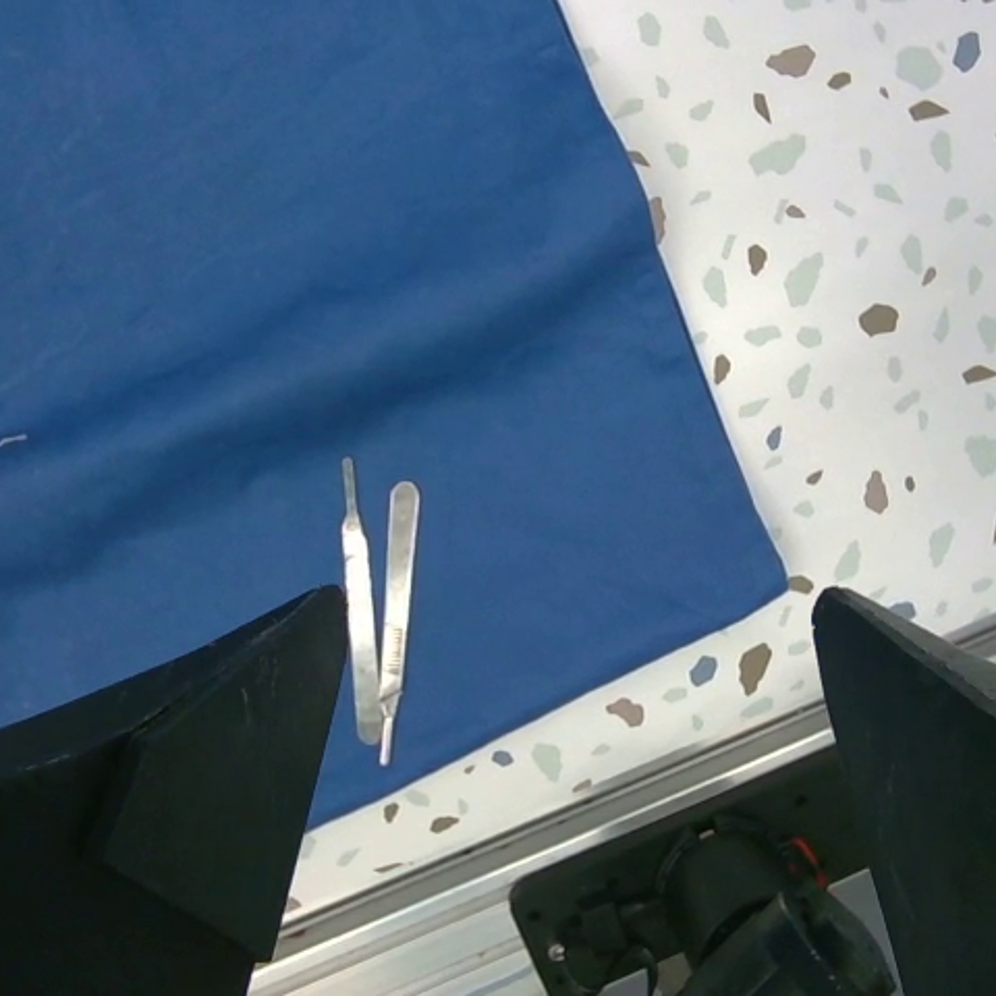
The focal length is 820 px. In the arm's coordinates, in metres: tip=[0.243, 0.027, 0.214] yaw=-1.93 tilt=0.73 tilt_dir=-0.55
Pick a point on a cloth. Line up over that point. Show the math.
Cloth: at (231, 247)
Going straight down, the gripper lands at: (502, 477)
Error right in the image ≈ -0.100 m
Error up in the image ≈ 0.088 m
Image right, in the arm's axes = (cos(yaw), sin(yaw)) = (cos(-1.93), sin(-1.93)) = (-0.352, -0.936)
Image up, in the arm's axes = (-sin(yaw), cos(yaw)) = (0.936, -0.352)
Move = error right * image right + error up * image up = -0.100 * (-0.352, -0.936) + 0.088 * (0.936, -0.352) = (0.118, 0.063) m
New position = tip + move = (0.243, 0.027) + (0.118, 0.063) = (0.361, 0.090) m
Distance to move = sqrt(0.118^2 + 0.063^2) = 0.134 m
Already lined up (within 0.02 m)? 0.134 >= 0.02, so no
